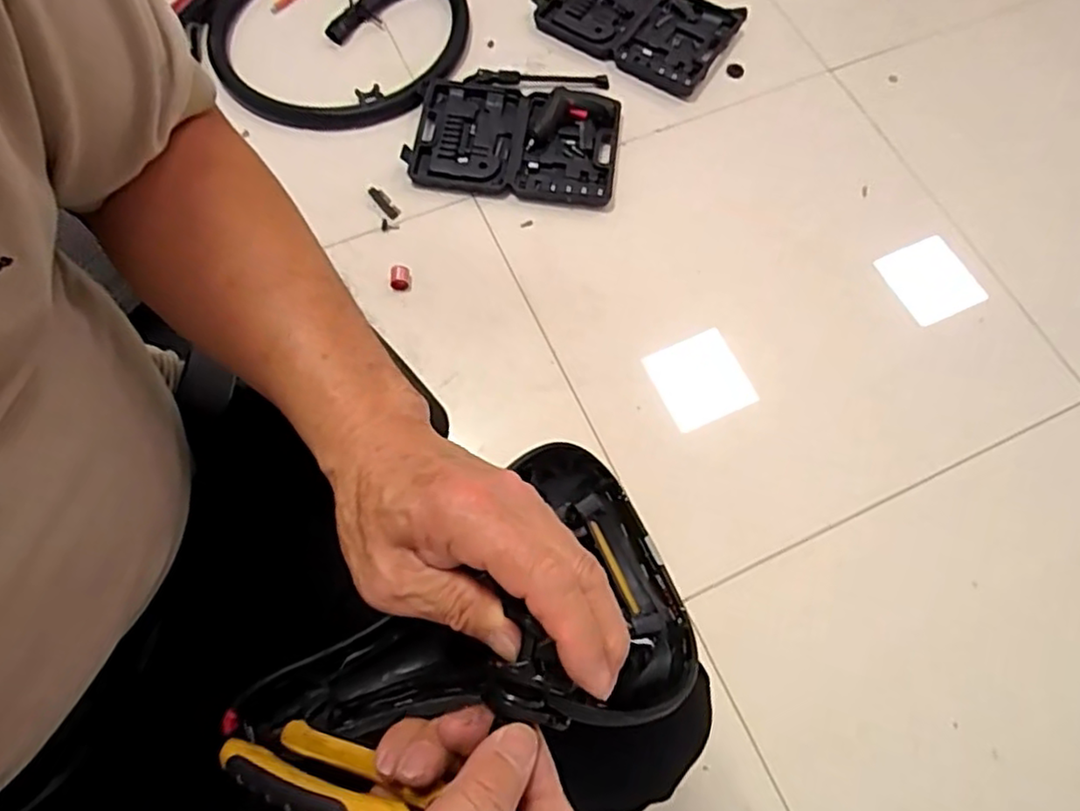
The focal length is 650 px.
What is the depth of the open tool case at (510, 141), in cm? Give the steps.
Opposite edges: (402, 146), (614, 171)
Real span across the line of sight ≈ 40.0 cm
Apparent span = √((614 − 402)² + (171 − 146)²) = 213 px
Distance from the camera = focal length × real span / apparent span = 650 × 40.0 / 213 = 122.1 cm
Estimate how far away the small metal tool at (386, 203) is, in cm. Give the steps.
Opposite edges: (370, 187), (397, 218)
Real span across the line of sight ≈ 7.6 cm
Apparent span = √((397 − 370)² + (218 − 187)²) = 41 px
Distance from the camera = focal length × real span / apparent span = 650 × 7.6 / 41 = 120.5 cm
